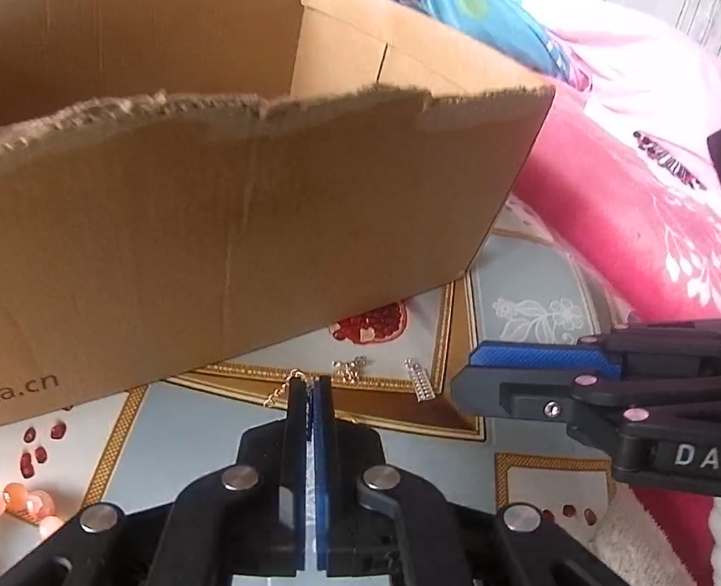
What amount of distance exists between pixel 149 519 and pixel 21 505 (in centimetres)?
8.2

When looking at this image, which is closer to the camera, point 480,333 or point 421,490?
point 421,490

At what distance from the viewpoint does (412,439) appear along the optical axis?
0.169m

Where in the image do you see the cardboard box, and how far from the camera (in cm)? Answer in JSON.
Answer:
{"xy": [132, 225], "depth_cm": 10.1}

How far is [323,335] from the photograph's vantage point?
19.3cm

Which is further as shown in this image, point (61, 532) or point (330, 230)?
point (330, 230)

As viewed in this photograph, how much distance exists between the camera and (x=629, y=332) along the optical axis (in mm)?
161

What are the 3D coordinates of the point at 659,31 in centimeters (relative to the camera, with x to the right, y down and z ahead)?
(40.7, -33.3, 41.9)

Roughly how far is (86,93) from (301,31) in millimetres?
165

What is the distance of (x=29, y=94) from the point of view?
21.1 centimetres

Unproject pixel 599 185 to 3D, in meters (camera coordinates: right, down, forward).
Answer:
(0.201, -0.087, 0.331)

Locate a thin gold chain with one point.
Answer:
(282, 393)

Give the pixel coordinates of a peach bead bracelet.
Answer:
[7, 518]

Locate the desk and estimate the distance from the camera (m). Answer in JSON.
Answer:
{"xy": [527, 284], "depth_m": 0.248}

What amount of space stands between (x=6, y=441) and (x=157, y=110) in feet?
0.430

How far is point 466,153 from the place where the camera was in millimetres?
159

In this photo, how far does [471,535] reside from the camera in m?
0.073

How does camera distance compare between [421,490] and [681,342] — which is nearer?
[421,490]

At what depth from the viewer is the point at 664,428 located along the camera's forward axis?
8.9cm

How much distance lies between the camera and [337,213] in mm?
143

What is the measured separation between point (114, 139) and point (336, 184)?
68mm
